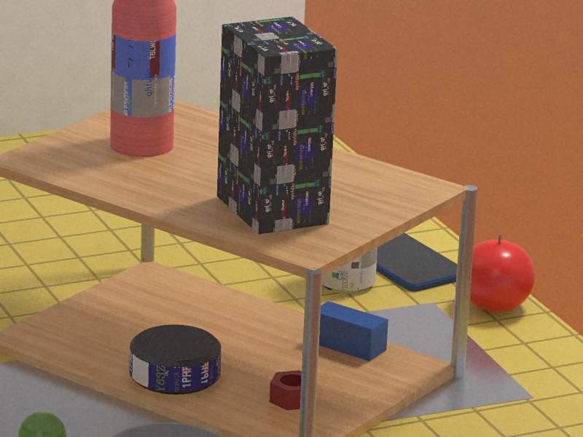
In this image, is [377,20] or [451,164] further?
[377,20]

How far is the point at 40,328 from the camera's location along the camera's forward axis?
2599mm

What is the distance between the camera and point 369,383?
8.262 ft

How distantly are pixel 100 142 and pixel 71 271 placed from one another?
235mm

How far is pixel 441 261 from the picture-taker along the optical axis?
2.792 metres

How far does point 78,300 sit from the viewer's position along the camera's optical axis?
266.3cm

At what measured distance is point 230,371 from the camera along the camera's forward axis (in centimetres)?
252.9

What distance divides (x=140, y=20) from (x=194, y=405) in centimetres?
35.7

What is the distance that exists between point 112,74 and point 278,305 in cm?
31.0

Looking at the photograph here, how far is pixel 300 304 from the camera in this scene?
269.9 cm

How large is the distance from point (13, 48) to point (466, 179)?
7.372 feet

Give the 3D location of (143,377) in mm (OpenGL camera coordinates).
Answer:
(-136, -147, -2482)

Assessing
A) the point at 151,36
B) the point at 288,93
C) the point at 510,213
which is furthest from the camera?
the point at 510,213

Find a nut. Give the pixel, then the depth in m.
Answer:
[286, 390], 2.453 m

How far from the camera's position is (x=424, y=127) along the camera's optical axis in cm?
545.0

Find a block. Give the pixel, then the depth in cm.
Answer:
(352, 331), 256.1 cm

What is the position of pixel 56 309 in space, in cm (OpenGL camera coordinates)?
(-23.0, -8.9, -264.2)

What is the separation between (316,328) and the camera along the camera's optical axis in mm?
2319

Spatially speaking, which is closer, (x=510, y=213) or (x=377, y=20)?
(x=510, y=213)
